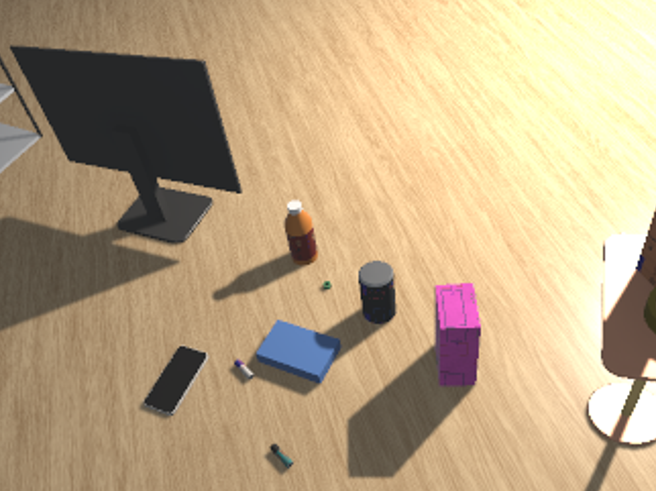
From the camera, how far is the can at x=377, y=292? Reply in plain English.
The depth of the can at x=377, y=292 is 1.25 m.
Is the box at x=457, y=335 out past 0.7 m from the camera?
Yes.
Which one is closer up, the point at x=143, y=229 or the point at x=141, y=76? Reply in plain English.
Weighing the point at x=143, y=229 against the point at x=141, y=76 for camera distance, the nearer is the point at x=141, y=76.
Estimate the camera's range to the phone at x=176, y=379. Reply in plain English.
The distance between the camera and the phone at x=176, y=379 comes out to 1.27 m.
